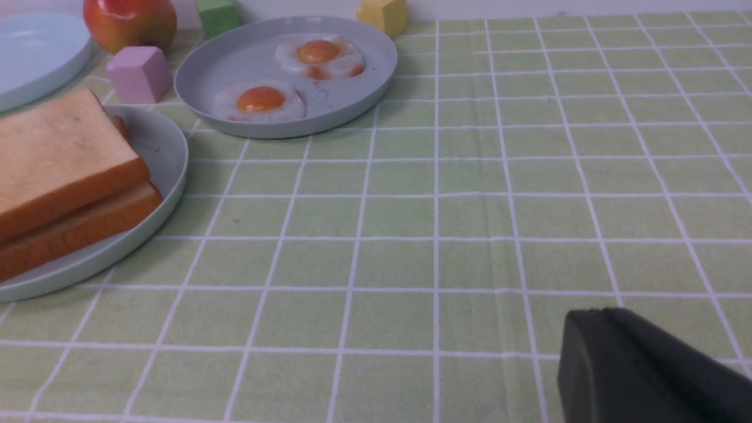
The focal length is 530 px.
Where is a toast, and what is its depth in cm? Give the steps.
Position in the image: (108, 218)
Endpoints: (70, 214), (84, 247)
Apparent size = √((84 − 70)² + (247 − 214)²) = 36 px
True size ≈ 2.2 cm
Distance = focal length × true size / apparent size = 530 × 2.2 / 36 = 32.4 cm
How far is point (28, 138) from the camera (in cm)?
34.7
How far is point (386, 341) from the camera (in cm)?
27.2
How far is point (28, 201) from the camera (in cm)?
30.0
